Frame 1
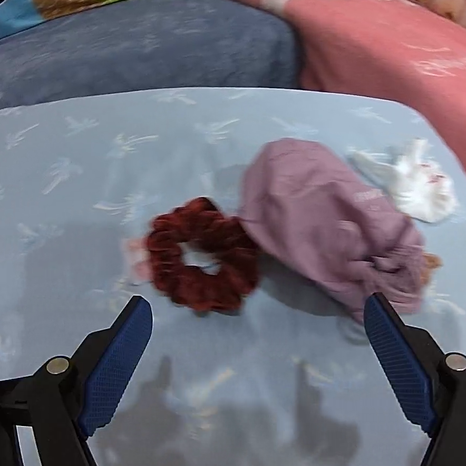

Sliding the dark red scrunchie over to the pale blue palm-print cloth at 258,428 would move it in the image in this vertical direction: down.
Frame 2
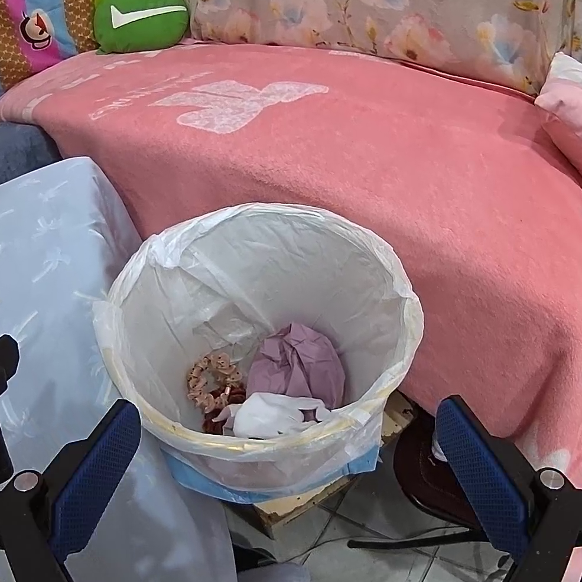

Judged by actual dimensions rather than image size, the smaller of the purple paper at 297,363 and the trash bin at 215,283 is the purple paper.
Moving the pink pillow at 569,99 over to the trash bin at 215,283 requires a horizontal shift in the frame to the left.
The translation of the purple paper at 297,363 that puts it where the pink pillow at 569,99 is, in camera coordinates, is 39 centimetres to the right, 36 centimetres up and 7 centimetres back.
